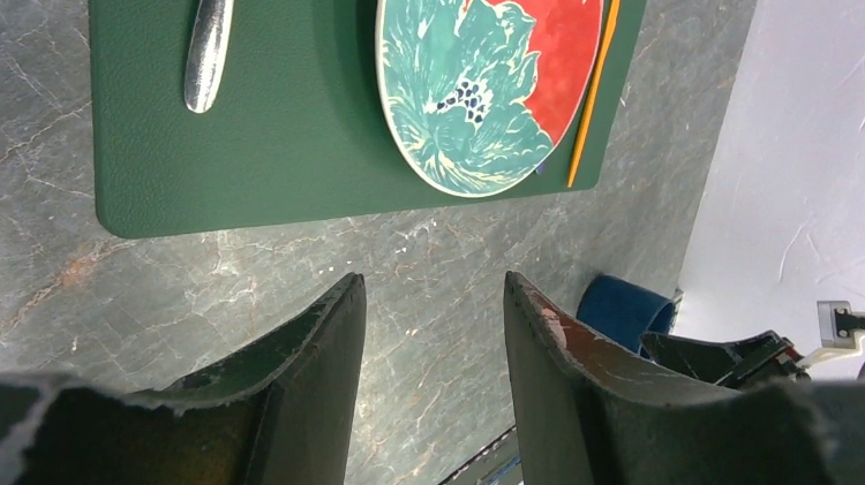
How far away along the pointing direction is the placemat located at column 286, row 158 from the gripper fingertips? Give it in millimeters. 116 millimetres.
Exercise: find the lateral displacement from the fingertips to the placemat located at column 286, row 158. Give it in millimeters. Left: 80 millimetres.
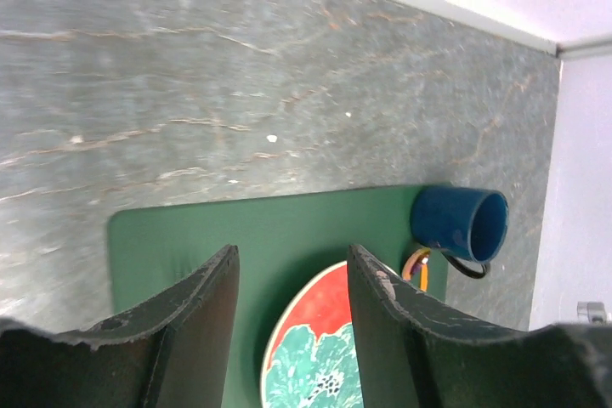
How far away along the pointing direction is the mug located at column 459, row 214 from the gripper fingertips? Give it in millimeters. 177 millimetres.
Exercise: find the lateral displacement from the fingertips to the mug located at column 459, row 214. Give it in millimeters. Right: 190 millimetres.
